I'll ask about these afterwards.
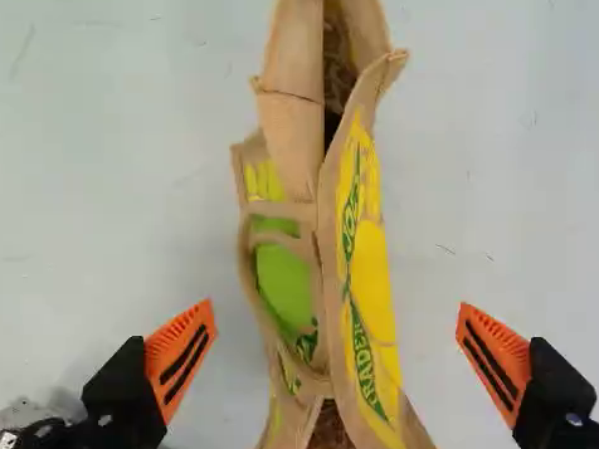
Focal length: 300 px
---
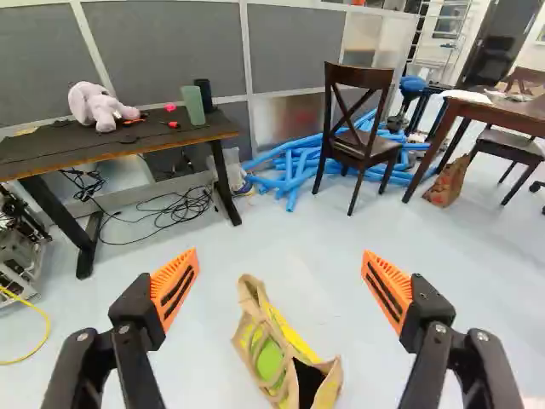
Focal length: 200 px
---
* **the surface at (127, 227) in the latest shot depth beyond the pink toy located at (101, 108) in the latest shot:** 42.8 centimetres
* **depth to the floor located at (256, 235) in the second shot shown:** 135.6 centimetres
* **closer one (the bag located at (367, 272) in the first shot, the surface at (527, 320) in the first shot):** the bag located at (367, 272) in the first shot
